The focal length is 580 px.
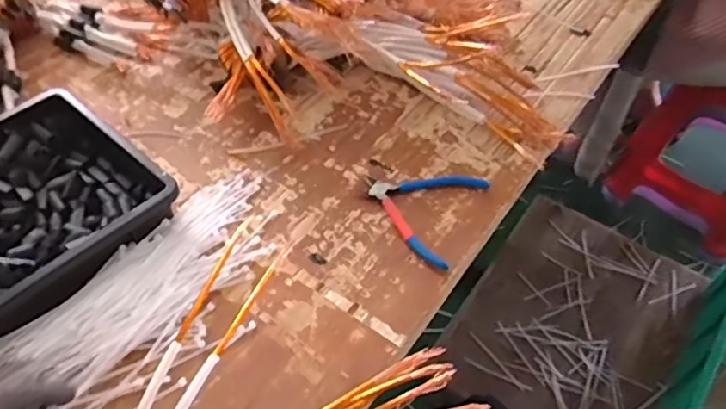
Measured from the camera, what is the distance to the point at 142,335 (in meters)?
0.553

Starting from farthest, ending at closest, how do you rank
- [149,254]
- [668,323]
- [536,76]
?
[668,323], [536,76], [149,254]

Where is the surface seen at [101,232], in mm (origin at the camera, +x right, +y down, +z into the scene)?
(-264, 29, 589)

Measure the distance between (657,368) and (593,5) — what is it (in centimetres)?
72.0

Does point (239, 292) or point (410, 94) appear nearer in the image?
point (239, 292)

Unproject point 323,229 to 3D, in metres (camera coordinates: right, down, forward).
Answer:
(-0.044, 0.028, 0.648)

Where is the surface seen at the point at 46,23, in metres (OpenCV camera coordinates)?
(-0.460, -0.263, 0.852)

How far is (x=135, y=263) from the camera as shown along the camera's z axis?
58.8cm

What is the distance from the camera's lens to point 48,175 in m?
0.677

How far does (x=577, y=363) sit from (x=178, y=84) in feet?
3.011

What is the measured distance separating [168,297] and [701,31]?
115.8 cm

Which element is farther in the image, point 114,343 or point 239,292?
point 239,292

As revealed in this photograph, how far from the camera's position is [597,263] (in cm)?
131.7

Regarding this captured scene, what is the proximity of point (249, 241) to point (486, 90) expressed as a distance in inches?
13.67

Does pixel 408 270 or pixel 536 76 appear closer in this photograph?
pixel 408 270

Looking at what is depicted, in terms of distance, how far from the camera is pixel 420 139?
74.2 cm

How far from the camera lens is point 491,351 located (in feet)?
3.873

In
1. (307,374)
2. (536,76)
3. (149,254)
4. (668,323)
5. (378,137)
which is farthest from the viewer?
(668,323)

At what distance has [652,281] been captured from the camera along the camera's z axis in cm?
129.7

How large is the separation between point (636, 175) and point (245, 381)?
4.332 feet

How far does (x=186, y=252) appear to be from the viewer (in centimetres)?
60.5

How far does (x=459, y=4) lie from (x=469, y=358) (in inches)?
27.01

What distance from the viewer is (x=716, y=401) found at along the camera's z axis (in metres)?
1.107
